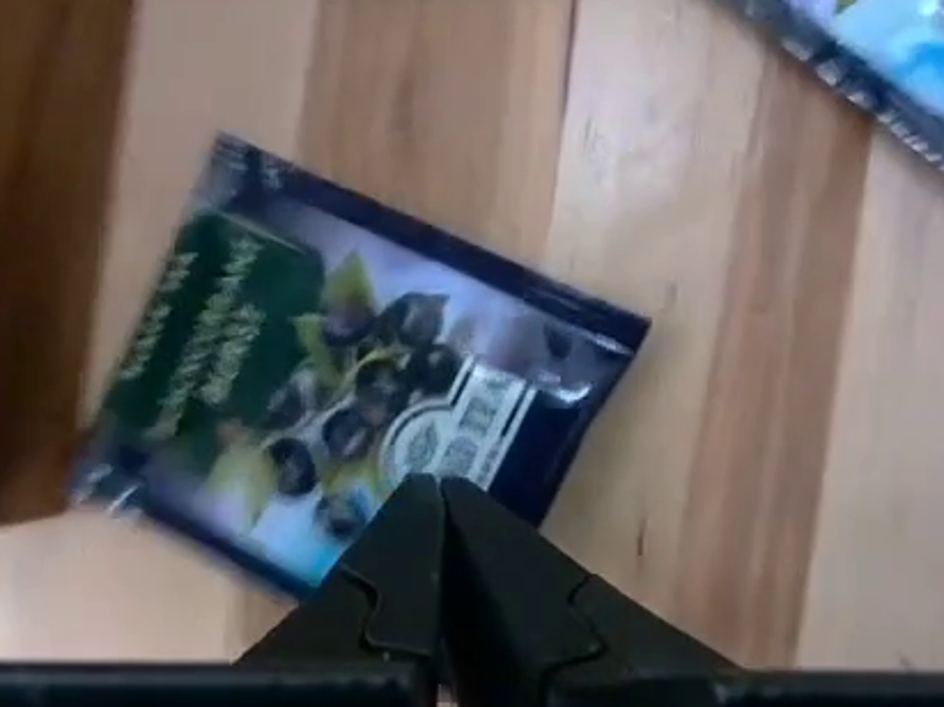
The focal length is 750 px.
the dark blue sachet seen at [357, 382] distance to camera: 12.0 cm.
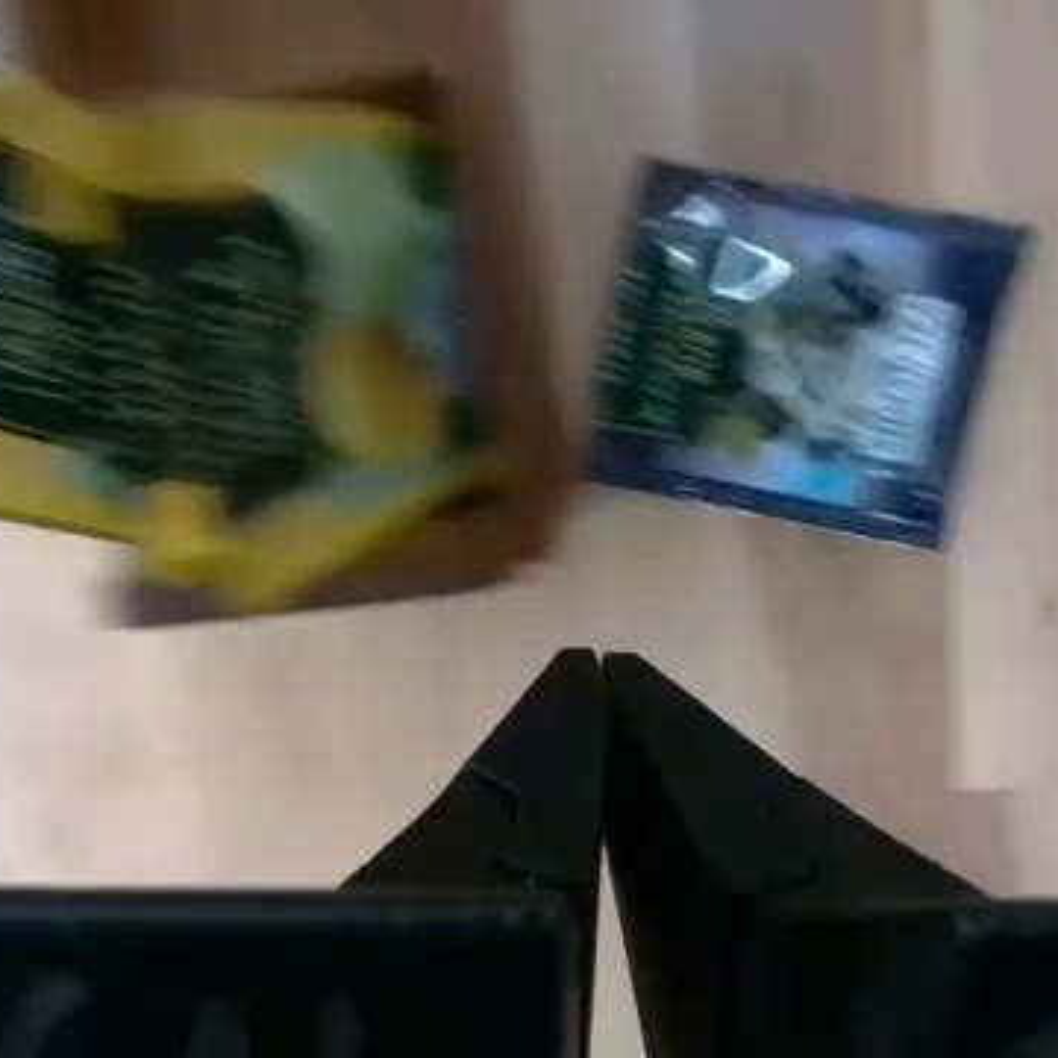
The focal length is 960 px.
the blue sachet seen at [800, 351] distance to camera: 18.9 cm.
